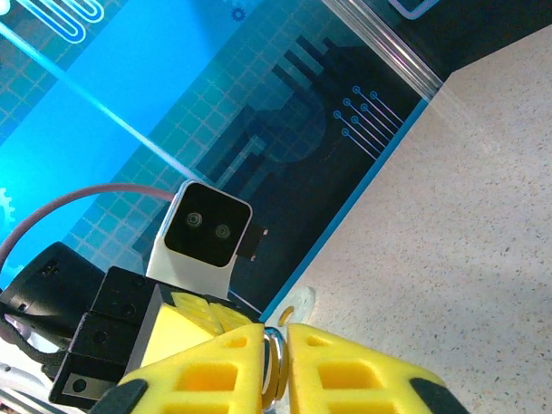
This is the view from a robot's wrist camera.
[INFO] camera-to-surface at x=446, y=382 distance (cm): 29
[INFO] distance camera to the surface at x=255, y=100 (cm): 75
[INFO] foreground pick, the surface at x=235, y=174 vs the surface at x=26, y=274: surface at x=26, y=274
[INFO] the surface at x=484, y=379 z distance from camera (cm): 27
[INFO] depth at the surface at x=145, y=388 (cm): 6
